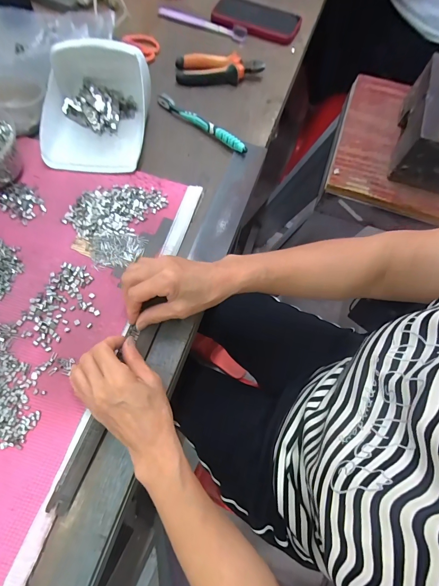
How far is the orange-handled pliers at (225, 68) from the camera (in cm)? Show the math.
Edge pixels: (175, 69), (264, 69)
True size across the view ≈ 15.8 cm
Size in the image = 264 − 175 = 89 px
Focal length ≈ 300 px
Distance = focal length × true size / size in the image = 300 × 15.8 / 89 = 53.3 cm
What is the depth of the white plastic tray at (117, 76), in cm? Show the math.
Edge pixels: (94, 38), (94, 172)
True size across the view ≈ 20.0 cm
Size in the image = 172 − 38 = 134 px
Distance = focal length × true size / size in the image = 300 × 20.0 / 134 = 44.8 cm
